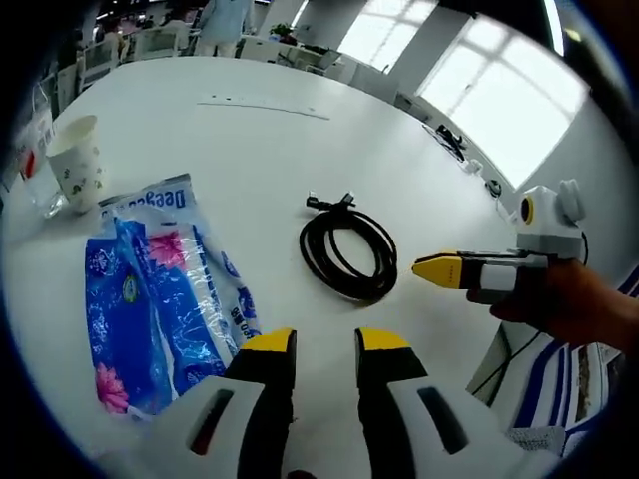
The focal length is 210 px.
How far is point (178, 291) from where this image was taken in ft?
0.365

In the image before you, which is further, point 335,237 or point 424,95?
point 424,95

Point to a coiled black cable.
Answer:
(381, 261)

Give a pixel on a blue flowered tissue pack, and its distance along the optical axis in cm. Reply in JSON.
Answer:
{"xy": [160, 290], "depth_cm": 10.1}

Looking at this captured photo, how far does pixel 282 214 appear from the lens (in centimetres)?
21.1

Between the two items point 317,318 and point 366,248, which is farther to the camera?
point 366,248

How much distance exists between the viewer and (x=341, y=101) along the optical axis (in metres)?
0.593

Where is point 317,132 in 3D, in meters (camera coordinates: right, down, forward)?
(-0.016, -0.197, 0.360)

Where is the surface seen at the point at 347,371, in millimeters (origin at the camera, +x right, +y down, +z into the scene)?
(18, 109, 145)

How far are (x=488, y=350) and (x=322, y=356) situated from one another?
291mm

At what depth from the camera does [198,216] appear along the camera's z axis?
0.529ft

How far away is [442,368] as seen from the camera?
0.586 ft

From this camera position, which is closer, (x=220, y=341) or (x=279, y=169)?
(x=220, y=341)

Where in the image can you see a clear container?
(38, 174)

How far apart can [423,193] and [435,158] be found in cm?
41.3

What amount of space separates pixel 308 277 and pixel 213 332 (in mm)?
95

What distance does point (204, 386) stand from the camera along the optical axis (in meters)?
0.049

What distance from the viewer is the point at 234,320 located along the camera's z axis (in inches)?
5.09

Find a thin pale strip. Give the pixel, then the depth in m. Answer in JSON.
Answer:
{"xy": [266, 104], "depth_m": 0.358}

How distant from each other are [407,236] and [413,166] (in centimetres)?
29.3

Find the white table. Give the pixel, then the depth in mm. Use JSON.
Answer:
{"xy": [250, 151], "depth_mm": 249}

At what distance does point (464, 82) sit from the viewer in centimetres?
155.8

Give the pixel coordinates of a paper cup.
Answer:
(77, 160)
